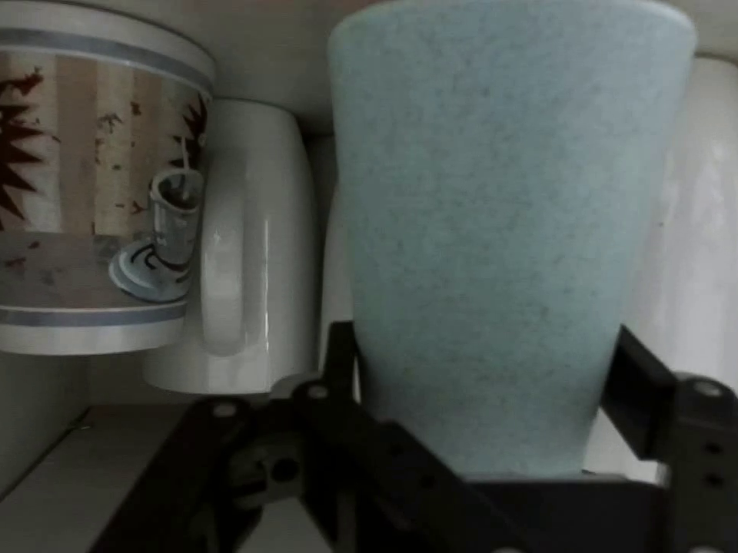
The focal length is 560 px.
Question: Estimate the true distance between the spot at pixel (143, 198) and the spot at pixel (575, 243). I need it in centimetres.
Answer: 14.7cm

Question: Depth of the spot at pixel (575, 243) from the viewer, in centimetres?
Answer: 11.6cm

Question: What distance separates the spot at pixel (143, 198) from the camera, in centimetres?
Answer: 19.7cm

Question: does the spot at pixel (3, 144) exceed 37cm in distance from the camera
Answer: no

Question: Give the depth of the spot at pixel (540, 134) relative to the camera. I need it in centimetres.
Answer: 10.6cm

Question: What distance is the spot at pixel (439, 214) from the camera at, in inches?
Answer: 4.5in

